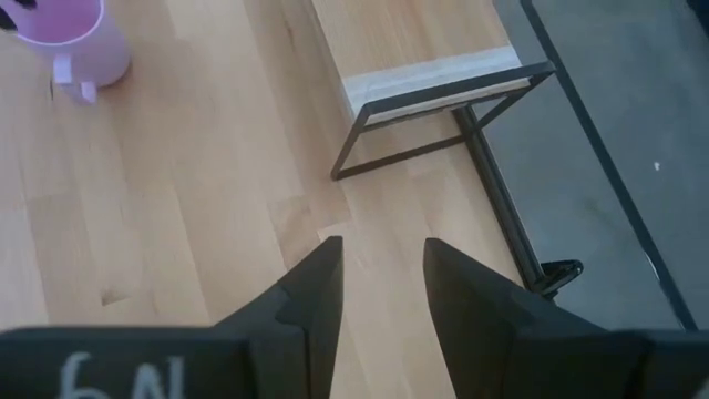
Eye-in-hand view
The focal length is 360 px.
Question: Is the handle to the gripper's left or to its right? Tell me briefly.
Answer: Hmm, left.

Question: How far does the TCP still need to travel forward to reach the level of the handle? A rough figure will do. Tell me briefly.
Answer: The handle: 310mm.

